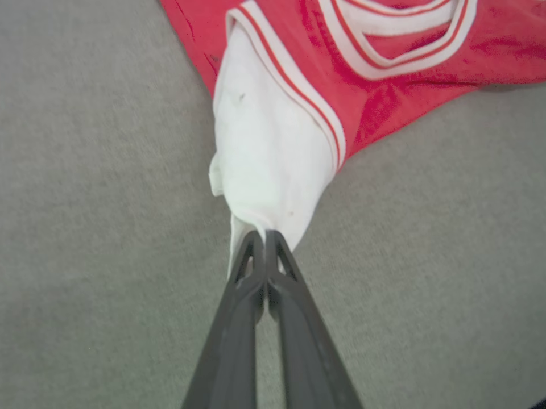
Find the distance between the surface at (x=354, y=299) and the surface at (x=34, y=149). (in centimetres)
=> 23.0
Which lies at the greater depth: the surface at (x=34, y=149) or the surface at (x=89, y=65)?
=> surface at (x=89, y=65)
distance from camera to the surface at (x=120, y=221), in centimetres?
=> 16.7
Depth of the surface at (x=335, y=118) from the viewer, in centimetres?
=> 14.5
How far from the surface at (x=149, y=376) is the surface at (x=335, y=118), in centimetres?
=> 17.0
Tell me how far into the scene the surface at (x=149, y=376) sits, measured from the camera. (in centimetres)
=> 15.0
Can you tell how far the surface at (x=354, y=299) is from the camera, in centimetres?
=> 17.6
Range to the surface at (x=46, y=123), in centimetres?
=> 18.3
